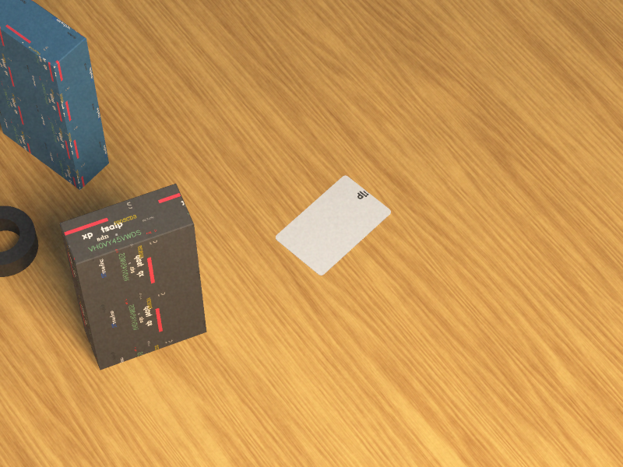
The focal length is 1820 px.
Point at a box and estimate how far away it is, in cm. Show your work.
Position in the image: (136, 275)
Opposite edges: (77, 297), (197, 256)
Size in the image = √((197 − 77)² + (297 − 256)²) = 127 px
True size ≈ 9.4 cm
Depth = focal length × true size ÷ size in the image = 1820 × 9.4 ÷ 127 = 134.7 cm
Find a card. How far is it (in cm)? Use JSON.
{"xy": [332, 225], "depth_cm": 150.6}
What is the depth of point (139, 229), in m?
1.312
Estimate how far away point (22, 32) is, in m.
1.395
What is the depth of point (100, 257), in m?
1.301
